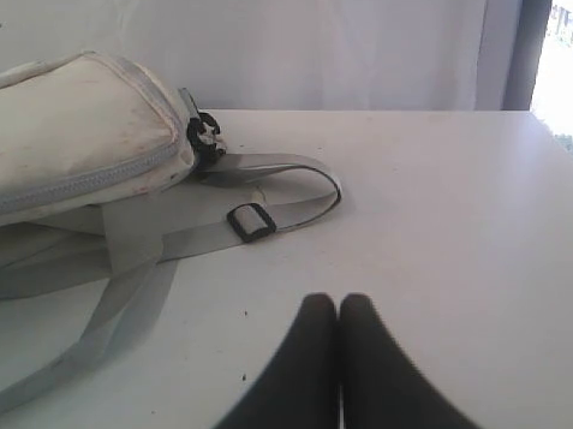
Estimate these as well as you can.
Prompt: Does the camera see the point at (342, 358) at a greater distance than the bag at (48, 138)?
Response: no

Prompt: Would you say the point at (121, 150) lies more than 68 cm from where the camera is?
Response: no

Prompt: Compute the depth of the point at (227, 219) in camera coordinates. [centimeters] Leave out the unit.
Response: 52.0

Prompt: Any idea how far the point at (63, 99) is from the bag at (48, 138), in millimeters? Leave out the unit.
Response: 75

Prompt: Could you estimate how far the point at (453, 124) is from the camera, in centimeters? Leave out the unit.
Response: 70.9

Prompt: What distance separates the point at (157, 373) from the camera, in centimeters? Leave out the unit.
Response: 37.3

